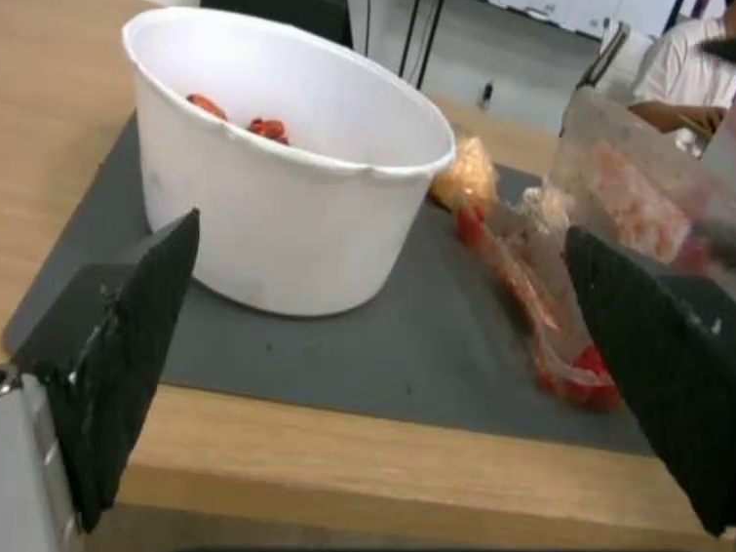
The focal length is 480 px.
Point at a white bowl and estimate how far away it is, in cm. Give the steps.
Location: (306, 220)
Edges: (137, 98), (407, 233)
Span in pixels = sqrt((407 - 137)^2 + (233 - 98)^2) = 302 px
True span: about 17.8 cm
Distance from the camera = focal length * true span / span in pixels = 480 * 17.8 / 302 = 28.3 cm
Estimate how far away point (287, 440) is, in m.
0.244
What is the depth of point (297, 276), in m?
0.289
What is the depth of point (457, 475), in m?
0.259
